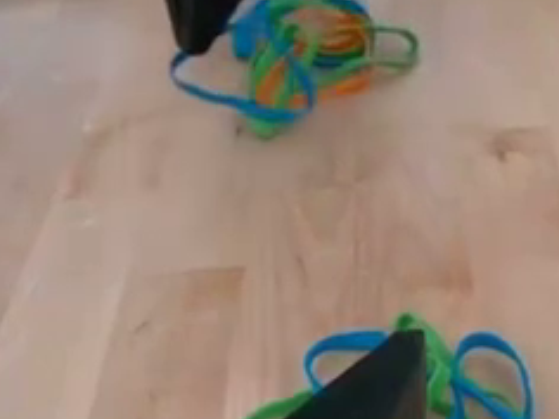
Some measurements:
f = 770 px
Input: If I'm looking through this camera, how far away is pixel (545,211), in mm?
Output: 317 mm
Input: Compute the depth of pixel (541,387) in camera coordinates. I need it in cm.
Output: 25.6 cm
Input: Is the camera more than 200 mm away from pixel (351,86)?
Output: Yes
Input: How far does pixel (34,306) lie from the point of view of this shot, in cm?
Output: 33.4 cm
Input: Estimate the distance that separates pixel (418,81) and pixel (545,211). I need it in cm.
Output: 11.9 cm
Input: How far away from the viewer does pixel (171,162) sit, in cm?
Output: 38.8 cm
